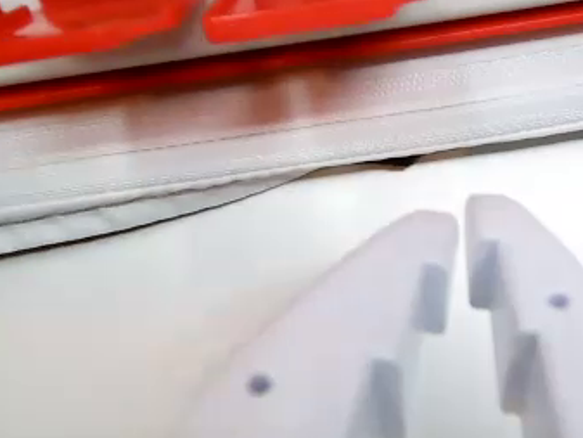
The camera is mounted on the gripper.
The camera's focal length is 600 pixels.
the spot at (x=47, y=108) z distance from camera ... 4.6 inches
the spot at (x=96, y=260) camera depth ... 5.0 inches
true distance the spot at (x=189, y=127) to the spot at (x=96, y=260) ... 1.3 inches
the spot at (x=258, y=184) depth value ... 4.7 inches
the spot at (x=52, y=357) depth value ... 5.0 inches
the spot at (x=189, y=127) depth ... 4.5 inches
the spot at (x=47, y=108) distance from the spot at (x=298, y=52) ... 1.8 inches
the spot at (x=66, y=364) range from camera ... 4.9 inches
